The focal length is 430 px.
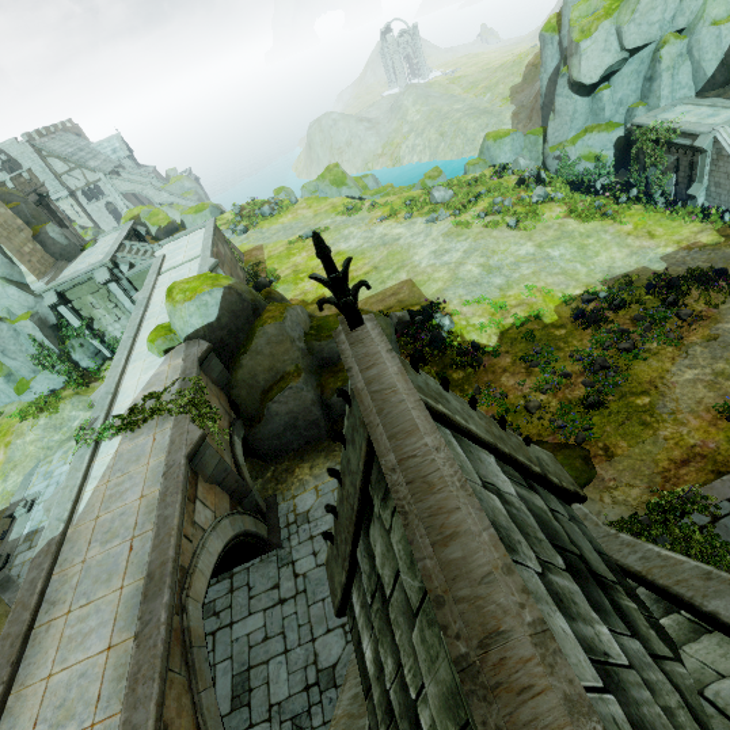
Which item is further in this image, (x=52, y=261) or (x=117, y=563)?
(x=52, y=261)

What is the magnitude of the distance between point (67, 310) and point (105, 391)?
15.3 metres

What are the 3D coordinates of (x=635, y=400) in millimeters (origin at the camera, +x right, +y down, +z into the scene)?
(9958, 1326, 15427)

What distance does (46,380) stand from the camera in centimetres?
2858

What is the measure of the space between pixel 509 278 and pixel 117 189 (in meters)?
63.6

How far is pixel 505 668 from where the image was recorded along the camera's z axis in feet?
5.42

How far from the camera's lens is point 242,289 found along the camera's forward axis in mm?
18357

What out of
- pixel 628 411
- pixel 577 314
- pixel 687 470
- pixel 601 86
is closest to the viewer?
pixel 687 470

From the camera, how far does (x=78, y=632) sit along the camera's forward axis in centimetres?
949

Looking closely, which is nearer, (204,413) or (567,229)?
(204,413)

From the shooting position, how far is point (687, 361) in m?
15.9

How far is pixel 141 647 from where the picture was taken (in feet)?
27.6

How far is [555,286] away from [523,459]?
19.5 m

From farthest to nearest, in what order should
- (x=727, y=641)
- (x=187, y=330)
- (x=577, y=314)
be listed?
(x=577, y=314)
(x=187, y=330)
(x=727, y=641)

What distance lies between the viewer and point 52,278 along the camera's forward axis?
94.2 ft

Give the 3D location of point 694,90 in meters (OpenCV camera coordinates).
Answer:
(19.00, -15.81, 24.35)

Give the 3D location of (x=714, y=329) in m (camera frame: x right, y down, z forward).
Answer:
(13.84, -1.41, 16.52)

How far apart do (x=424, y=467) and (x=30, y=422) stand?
104 ft

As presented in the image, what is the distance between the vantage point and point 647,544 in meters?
5.72

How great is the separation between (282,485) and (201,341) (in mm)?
6513

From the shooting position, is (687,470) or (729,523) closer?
(729,523)

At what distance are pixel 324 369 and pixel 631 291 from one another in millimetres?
14525

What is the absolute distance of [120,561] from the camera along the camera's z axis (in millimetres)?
10601
